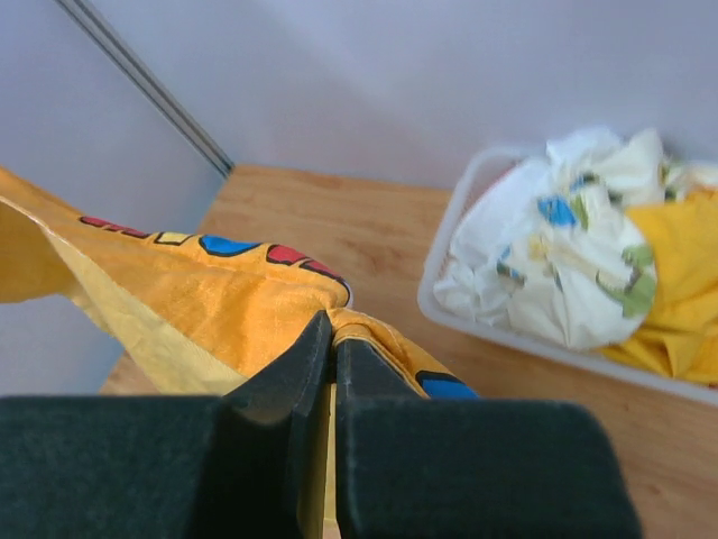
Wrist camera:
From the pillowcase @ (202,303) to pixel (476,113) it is 46.9 cm.
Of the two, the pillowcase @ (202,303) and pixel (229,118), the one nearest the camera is the pillowcase @ (202,303).
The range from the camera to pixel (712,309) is 39.3 cm.
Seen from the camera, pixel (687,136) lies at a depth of 45.9 cm.
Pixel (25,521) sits 2.8 cm from the camera.
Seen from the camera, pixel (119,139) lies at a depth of 79.0 cm.
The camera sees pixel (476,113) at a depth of 55.4 cm.
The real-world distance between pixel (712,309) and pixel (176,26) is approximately 75.5 cm.
